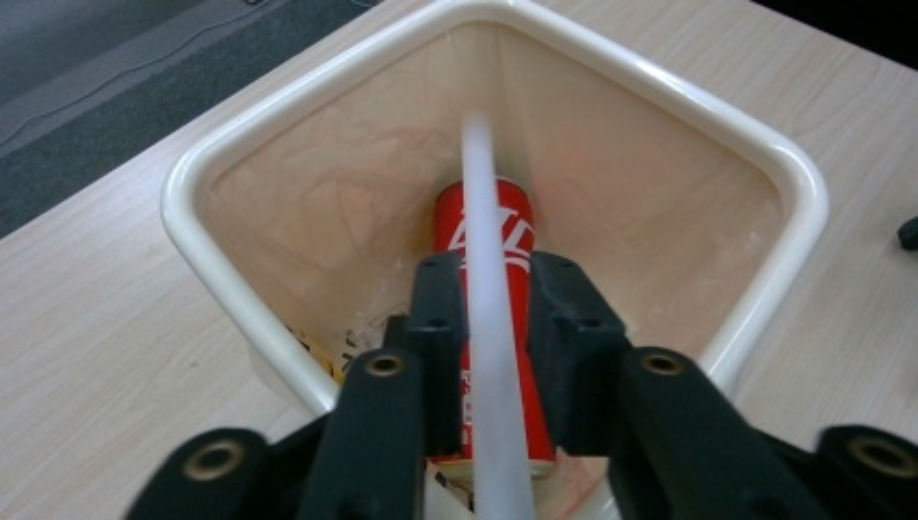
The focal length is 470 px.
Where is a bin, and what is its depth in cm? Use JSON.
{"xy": [676, 193], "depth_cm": 19.0}
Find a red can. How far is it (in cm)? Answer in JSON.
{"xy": [518, 230], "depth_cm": 23.7}
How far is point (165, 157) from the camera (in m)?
0.34
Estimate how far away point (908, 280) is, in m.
0.29
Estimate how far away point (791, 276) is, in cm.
12.8
